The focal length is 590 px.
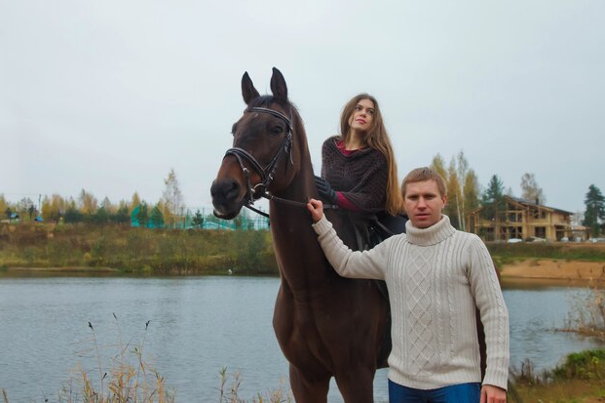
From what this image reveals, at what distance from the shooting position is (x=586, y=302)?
20164 mm

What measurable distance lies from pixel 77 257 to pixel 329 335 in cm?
5392

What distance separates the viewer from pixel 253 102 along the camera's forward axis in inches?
134

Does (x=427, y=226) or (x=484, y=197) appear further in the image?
(x=484, y=197)

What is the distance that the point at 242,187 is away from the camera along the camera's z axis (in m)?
2.95

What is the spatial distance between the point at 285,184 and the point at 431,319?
1.13 meters

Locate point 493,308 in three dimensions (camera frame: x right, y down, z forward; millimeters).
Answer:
(899, 505, 2770)

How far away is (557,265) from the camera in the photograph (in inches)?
1935

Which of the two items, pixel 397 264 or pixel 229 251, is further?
pixel 229 251

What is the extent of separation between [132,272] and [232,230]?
1015 cm

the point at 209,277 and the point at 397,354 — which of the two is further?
the point at 209,277

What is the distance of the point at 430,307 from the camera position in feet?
9.61

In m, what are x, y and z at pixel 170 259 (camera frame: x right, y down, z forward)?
(-11.46, 4.97, 50.87)

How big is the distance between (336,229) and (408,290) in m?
0.89

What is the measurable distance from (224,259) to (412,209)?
49.7 metres

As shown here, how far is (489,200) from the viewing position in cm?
6927

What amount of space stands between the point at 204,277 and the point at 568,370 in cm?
3669

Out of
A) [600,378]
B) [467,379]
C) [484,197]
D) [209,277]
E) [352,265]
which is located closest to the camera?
[467,379]

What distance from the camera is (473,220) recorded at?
221 ft

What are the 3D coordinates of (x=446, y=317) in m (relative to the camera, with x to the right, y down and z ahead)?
(0.71, 0.57, 2.89)

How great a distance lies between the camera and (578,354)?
13529mm

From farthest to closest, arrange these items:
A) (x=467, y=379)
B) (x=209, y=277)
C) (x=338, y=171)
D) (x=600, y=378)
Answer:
(x=209, y=277) → (x=600, y=378) → (x=338, y=171) → (x=467, y=379)

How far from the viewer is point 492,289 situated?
2780mm
